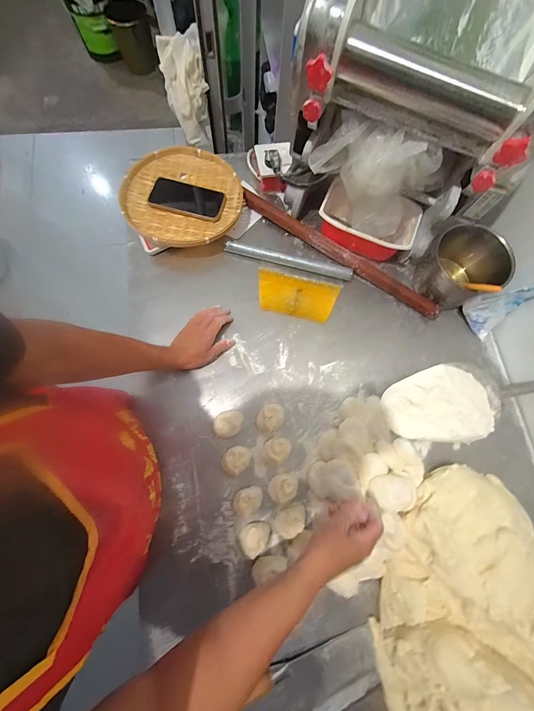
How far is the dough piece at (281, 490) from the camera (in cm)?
50.5
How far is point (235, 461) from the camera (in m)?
0.490
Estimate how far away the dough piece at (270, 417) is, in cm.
53.0
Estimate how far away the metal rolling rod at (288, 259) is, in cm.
62.8
